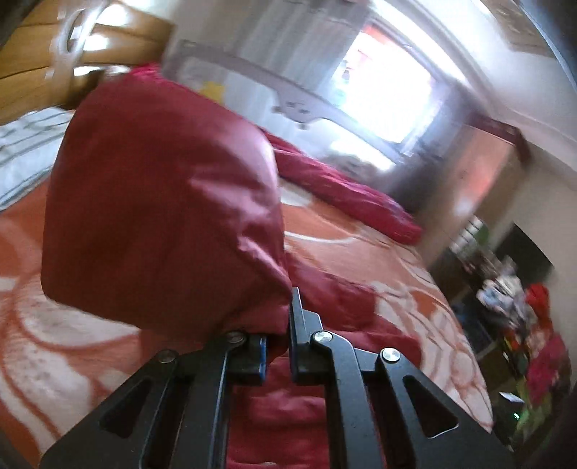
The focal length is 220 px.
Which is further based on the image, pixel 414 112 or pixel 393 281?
pixel 414 112

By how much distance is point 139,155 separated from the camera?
75 mm

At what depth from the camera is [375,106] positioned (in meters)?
1.730

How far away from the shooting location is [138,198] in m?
0.073

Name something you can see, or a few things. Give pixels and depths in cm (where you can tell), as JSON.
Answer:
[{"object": "window", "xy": [382, 97]}, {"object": "cluttered shelves", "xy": [505, 299]}, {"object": "dark red quilted sleeve", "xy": [162, 201], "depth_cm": 7.7}]

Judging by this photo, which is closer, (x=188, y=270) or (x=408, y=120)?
(x=188, y=270)

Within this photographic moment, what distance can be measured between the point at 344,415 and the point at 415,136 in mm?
2549

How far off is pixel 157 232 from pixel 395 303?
733mm

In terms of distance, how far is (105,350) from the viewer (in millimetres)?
193

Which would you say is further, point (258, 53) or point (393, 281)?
point (258, 53)

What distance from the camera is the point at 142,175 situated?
2.95 inches

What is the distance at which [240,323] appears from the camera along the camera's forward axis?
0.086 metres

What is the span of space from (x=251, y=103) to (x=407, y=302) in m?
1.442

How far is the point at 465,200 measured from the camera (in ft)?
5.354

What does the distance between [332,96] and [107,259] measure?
7.097 feet

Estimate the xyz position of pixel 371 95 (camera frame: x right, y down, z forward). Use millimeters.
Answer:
(889, -1345, 1673)

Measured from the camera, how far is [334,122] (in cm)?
134.2

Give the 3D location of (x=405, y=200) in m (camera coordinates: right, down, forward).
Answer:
(1.398, -0.398, 2.132)
